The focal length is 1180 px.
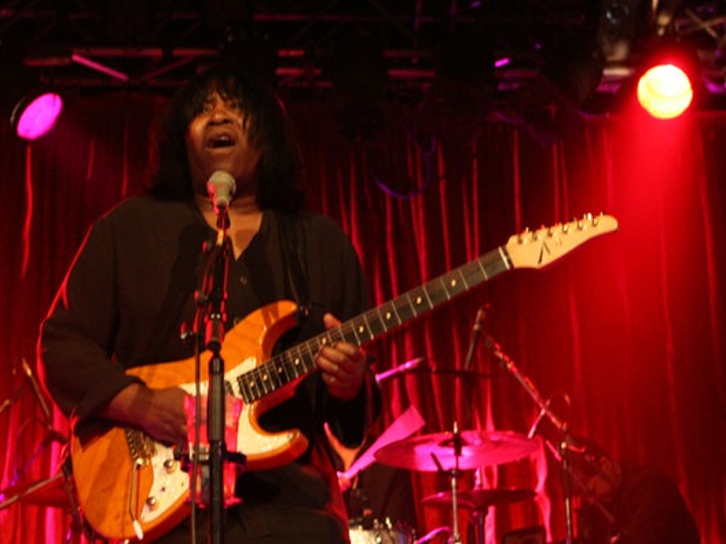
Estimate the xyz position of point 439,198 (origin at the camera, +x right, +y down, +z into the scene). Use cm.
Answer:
(61, -59, 953)

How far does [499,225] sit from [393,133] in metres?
1.13

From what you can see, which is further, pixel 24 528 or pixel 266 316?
pixel 24 528

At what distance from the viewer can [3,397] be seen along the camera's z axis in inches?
349

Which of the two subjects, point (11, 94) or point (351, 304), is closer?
point (351, 304)

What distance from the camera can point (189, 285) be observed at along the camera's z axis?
3.35 meters

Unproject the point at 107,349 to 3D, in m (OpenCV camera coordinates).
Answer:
(-0.74, 0.22, 3.38)

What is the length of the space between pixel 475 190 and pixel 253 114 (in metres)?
5.92

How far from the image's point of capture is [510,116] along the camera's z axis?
9379 mm

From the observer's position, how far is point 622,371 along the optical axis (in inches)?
368

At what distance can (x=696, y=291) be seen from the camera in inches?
376

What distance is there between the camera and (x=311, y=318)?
3413 mm

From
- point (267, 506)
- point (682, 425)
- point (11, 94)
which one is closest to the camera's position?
point (267, 506)

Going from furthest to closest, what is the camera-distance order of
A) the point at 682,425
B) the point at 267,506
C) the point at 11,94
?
the point at 682,425 → the point at 11,94 → the point at 267,506

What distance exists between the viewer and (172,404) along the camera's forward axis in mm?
3077

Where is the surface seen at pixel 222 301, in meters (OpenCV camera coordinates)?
(-0.35, 0.07, 2.89)

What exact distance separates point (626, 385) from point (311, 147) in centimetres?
312

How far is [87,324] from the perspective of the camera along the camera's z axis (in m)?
3.30

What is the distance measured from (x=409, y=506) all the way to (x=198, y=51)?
355cm

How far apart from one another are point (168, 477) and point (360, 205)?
21.3ft

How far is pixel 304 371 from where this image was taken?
10.6ft

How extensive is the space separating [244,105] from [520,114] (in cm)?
566

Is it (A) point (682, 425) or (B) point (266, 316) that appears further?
(A) point (682, 425)
